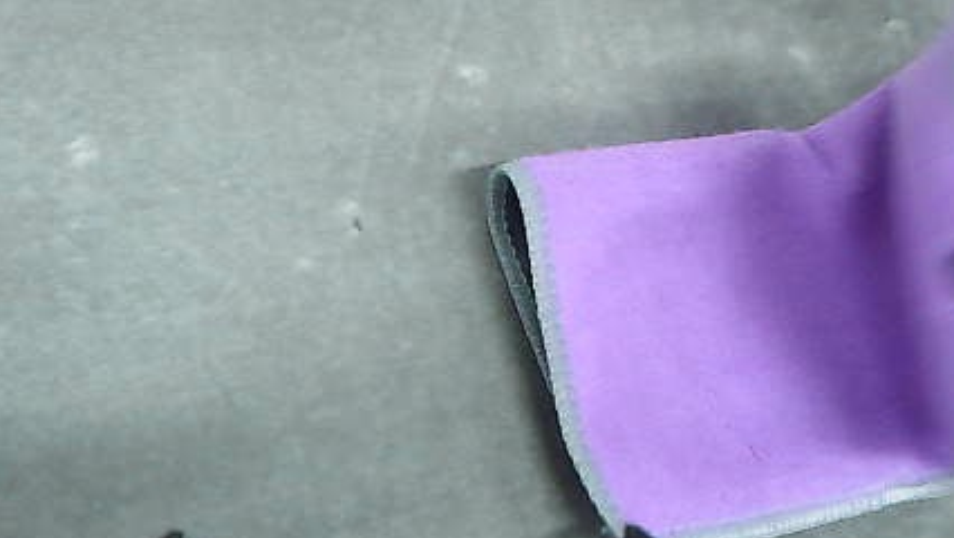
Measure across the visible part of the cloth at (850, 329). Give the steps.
Physical span ~ 12.4 cm
Endpoints: (780, 131), (910, 498)
Span in the image = sqrt((910 - 780)**2 + (498 - 131)**2) = 389 px
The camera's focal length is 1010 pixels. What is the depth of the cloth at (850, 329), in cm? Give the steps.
Depth = focal length * physical span / span in the image = 1010 * 12.4 / 389 = 32.2 cm
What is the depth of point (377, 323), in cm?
29.5
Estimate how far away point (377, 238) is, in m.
0.305
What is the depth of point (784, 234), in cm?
32.9
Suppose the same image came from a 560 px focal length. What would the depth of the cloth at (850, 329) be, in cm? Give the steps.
Depth = focal length * physical span / span in the image = 560 * 12.4 / 389 = 17.9 cm
